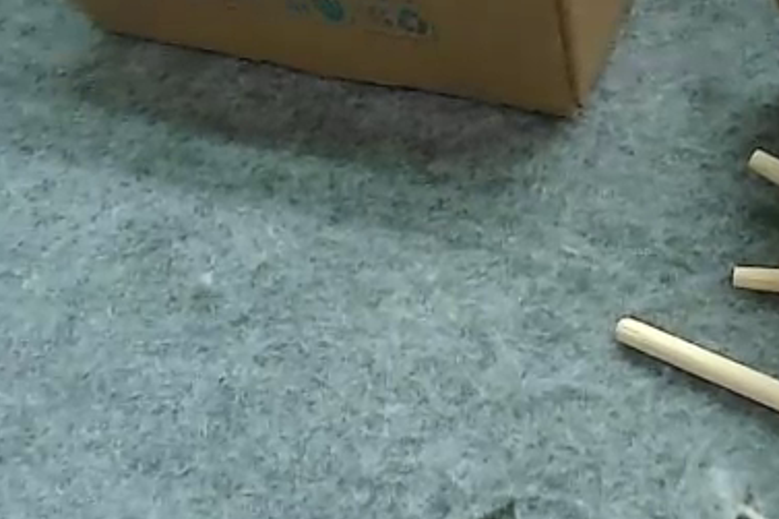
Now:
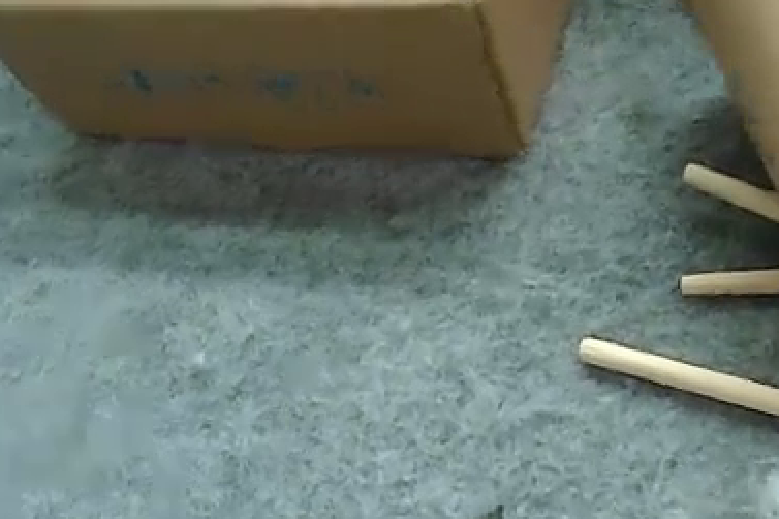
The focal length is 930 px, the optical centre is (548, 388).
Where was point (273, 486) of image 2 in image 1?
[268, 423]
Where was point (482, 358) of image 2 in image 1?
[510, 322]
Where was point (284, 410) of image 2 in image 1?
[290, 345]
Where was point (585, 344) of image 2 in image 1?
[624, 323]
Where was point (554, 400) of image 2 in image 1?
[582, 376]
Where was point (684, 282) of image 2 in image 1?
[738, 273]
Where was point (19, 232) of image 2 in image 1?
[30, 120]
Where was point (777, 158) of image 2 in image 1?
out of view
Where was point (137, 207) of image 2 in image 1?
[160, 112]
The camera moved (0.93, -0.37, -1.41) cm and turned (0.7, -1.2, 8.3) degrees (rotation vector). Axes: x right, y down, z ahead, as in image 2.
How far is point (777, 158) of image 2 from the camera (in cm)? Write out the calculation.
In image 1: out of view, so can't triangulate
Estimated depth ≈ 17.7 cm
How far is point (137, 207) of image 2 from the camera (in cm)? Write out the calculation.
In image 1: (160, 112)
Lens distortion: small
Corrected for the turn = (160, 112) rotated by (-0.7, 1.2, -8.3) degrees = (149, 183)
Parallax in y = 183 − 207 = -24 px
Pixels from centre = 183 − 388 = -205 px
Depth = (focal length × move down − pixels from centre × move ahead) ÷ parallax = (930 × (-0.37) − (-205) × (-1.41)) ÷ (-24) = (-344.1 − 289.05) ÷ (-24) = -633.15 ÷ (-24) = 26.4 cm
